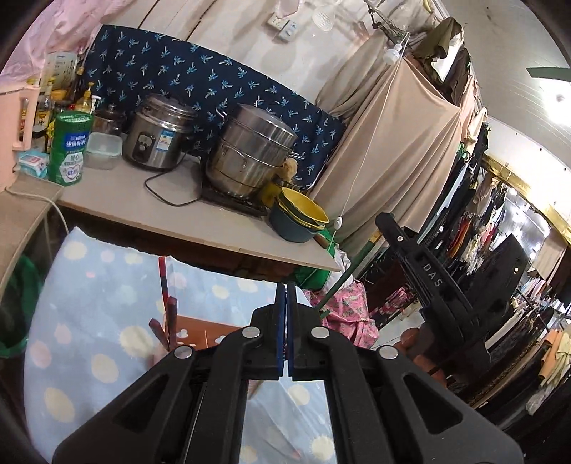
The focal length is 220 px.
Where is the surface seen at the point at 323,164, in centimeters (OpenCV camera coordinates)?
(20.9, -37.4, 116.7)

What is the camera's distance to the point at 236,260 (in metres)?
0.858

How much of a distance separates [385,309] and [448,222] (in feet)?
5.157

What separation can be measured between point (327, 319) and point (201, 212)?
2.590ft

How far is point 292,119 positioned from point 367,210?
2.402ft

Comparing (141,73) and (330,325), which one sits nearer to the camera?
(141,73)

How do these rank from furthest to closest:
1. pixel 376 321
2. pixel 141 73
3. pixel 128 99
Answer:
pixel 376 321
pixel 128 99
pixel 141 73

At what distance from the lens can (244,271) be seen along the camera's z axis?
3.026 ft

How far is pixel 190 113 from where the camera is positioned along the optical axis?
2.170ft

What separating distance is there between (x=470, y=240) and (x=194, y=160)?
4235mm

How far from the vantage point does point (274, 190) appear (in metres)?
0.998

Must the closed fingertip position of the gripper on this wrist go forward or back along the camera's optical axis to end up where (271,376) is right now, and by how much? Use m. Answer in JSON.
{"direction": "back", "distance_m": 0.065}

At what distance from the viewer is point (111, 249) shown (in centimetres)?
37.3

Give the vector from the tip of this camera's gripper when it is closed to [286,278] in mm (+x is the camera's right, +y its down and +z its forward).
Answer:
(-1, 191, 907)

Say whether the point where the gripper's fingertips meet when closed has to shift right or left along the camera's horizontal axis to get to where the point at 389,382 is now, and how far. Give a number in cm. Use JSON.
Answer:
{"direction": "right", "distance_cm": 3.1}

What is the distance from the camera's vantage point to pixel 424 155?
3.732 feet

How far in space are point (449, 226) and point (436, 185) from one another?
121.7 centimetres

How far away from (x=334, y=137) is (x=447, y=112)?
0.835 meters

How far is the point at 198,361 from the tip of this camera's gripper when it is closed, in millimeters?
74

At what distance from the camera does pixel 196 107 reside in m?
0.837

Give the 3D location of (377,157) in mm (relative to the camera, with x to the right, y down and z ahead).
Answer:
(531, -432, 1157)

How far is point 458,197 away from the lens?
5.899 feet

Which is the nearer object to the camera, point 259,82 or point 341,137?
point 259,82

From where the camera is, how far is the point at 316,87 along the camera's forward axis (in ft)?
3.521

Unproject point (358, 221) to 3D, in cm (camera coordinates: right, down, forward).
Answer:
(47.9, -6.6, 139.5)

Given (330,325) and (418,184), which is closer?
(330,325)

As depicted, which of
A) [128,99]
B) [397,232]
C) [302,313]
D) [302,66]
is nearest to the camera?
[302,313]
